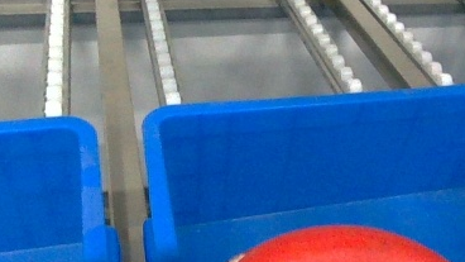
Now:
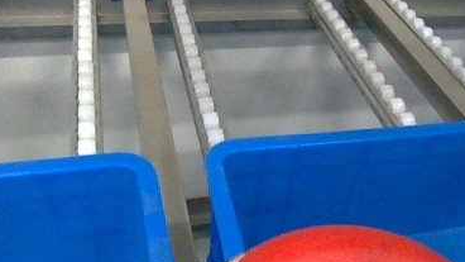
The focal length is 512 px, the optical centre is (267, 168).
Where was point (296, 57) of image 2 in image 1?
[268, 46]
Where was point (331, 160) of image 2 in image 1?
[266, 125]
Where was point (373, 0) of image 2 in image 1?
out of view
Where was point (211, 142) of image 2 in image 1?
hidden
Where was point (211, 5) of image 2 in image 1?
out of view
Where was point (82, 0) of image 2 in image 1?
out of view
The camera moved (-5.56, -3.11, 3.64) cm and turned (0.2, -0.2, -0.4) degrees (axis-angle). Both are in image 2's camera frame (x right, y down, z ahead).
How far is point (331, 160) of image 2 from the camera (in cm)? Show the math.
Match in image 1: (266, 125)
Lens distortion: small
With the camera's turn undone = (266, 125) rotated by (-0.2, 0.2, 0.4) degrees = (268, 127)
Parallax in x = 268 − 331 = -63 px
Pixels from centre = 268 − 267 = 1 px
Depth = (focal length × move right − pixels from centre × move ahead) / parallax = (512 × (-5.56) − 1 × 3.64) / (-63) = (-2846.72 − 3.64) / (-63) = -2850.36 / (-63) = 45.2 cm
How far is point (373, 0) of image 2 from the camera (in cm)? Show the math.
Match in image 1: out of view, so can't triangulate
Depth by eye ≈ 99.6 cm
